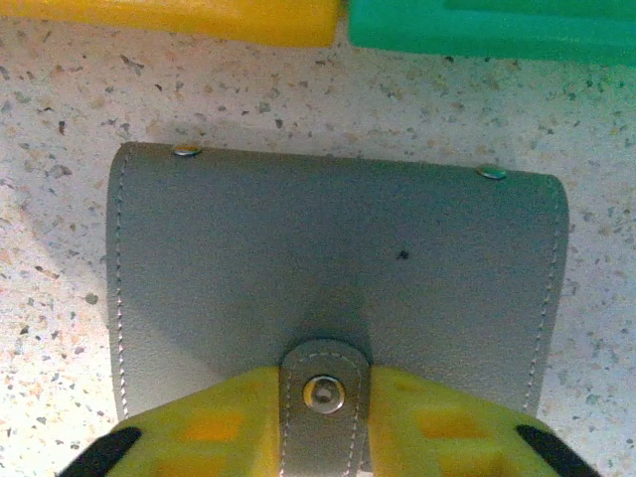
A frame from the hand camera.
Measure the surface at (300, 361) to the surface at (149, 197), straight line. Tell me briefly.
5.0 cm

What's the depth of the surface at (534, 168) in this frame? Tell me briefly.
10.3 cm, roughly.

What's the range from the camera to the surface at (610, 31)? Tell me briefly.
6.7 cm, roughly.

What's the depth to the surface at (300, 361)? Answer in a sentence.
I'd estimate 8.6 cm.

